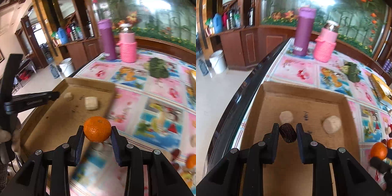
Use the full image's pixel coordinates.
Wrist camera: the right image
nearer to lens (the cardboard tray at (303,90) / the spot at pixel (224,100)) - the cardboard tray at (303,90)
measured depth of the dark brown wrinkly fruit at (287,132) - 11.4 cm
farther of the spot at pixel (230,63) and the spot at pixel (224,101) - the spot at pixel (230,63)
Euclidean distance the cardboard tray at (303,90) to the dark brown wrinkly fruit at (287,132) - 11.3 cm
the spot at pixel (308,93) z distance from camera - 20.9 cm
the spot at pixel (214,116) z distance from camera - 80.6 cm
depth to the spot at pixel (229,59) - 115.9 cm
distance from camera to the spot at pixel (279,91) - 21.0 cm
